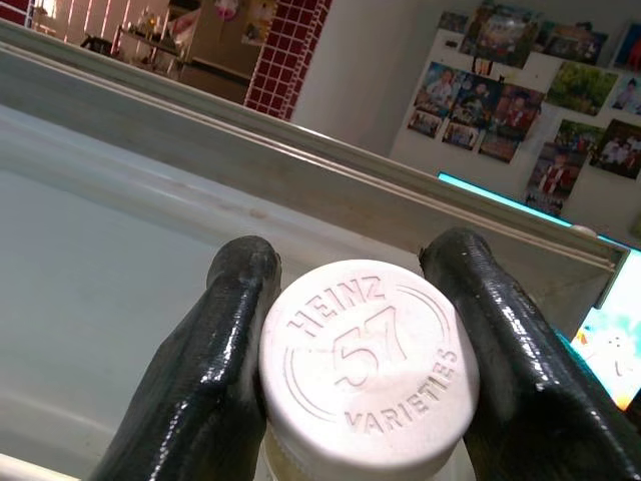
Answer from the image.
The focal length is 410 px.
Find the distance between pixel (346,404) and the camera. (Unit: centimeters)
6.3
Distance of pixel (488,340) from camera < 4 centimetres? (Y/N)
N.
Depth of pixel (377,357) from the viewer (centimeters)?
6.7
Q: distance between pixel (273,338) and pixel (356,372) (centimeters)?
1.5
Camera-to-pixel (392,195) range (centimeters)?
19.9
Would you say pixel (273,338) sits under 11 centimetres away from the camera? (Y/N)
Y.
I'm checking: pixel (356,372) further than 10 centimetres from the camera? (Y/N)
N.
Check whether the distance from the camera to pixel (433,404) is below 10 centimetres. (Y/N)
Y.
